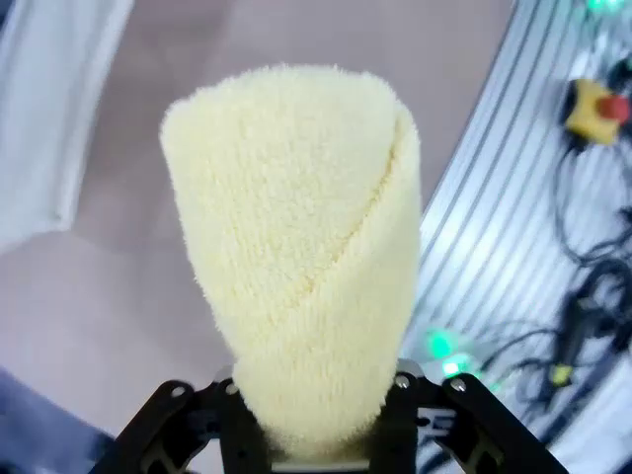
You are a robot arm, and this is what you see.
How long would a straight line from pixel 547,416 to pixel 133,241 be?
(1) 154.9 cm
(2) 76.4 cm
2
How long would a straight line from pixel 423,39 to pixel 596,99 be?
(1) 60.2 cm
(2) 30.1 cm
2
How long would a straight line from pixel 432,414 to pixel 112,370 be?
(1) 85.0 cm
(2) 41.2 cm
2
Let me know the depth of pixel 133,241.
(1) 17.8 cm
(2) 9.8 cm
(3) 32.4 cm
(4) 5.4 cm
3
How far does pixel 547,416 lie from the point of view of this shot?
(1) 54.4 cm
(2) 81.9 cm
1
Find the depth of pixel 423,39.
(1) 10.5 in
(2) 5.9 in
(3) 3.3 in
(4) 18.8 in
1
